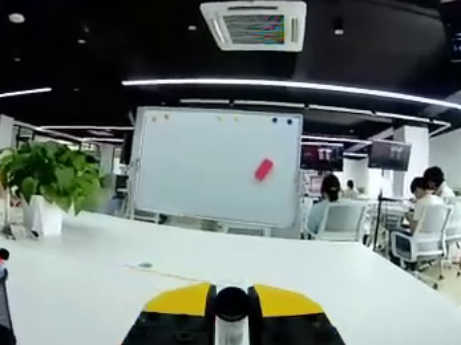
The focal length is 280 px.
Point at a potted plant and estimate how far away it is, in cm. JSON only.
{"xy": [57, 181], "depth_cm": 69.6}
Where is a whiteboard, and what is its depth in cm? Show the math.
Location: (195, 157)
Edges: (134, 161), (299, 171)
Size in the image = √((299 − 134)² + (171 − 161)²) = 165 px
Real size ≈ 92.4 cm
Distance from the camera = focal length × real size ÷ size in the image = 280 × 92.4 ÷ 165 = 156.8 cm
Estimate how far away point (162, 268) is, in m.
0.64
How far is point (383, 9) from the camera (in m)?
2.24
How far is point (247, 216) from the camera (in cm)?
143.6
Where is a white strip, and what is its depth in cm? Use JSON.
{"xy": [142, 81], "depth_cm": 453.6}
